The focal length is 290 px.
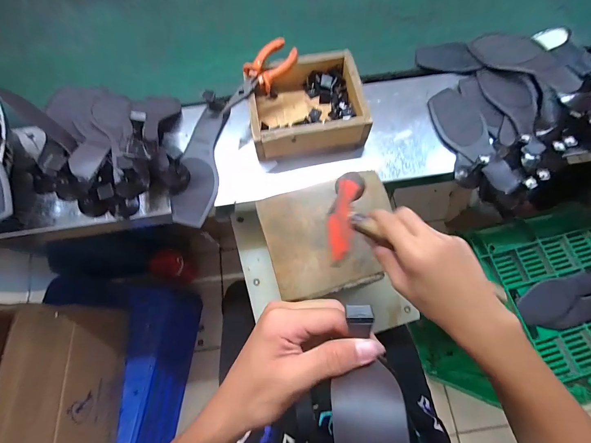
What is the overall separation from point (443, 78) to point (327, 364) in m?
0.543

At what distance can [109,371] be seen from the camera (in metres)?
0.758

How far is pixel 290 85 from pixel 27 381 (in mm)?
724

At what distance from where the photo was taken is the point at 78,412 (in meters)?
0.646

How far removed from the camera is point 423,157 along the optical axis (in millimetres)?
481

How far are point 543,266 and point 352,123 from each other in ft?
1.834

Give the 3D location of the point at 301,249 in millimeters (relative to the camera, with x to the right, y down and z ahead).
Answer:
(8, 38, 399)

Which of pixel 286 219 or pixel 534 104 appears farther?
pixel 534 104

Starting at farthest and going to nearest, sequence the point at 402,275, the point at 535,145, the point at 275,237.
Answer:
the point at 535,145
the point at 275,237
the point at 402,275

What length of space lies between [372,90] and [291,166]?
210 millimetres

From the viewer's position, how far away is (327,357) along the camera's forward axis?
0.643ft

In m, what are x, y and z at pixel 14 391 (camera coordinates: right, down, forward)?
(-0.499, 0.302, 0.518)

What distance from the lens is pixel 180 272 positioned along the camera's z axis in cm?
103.3

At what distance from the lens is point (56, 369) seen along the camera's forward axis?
602 millimetres

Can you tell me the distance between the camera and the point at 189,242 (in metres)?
1.107

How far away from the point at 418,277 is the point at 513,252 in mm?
517

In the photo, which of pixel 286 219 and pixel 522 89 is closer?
pixel 286 219

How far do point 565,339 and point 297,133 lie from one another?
0.665 metres

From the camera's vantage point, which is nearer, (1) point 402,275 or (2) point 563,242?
(1) point 402,275

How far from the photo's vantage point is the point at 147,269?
0.893 metres

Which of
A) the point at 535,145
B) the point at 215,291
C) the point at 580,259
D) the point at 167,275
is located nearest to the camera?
the point at 535,145

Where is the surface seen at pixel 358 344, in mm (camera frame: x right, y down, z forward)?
(44, 86, 203)

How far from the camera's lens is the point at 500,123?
484mm
